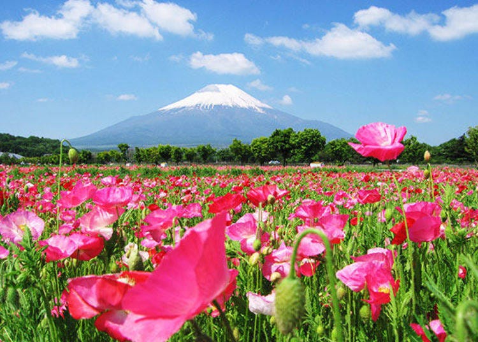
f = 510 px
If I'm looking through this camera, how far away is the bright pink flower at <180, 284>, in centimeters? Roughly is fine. It's roughly 20 centimeters from the lens.
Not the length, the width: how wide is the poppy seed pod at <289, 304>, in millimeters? 12 millimeters
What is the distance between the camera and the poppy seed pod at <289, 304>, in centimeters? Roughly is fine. Its depth is about 20 centimeters.
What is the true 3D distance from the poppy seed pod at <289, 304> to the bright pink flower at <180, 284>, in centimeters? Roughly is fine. Roughly 4 centimeters.
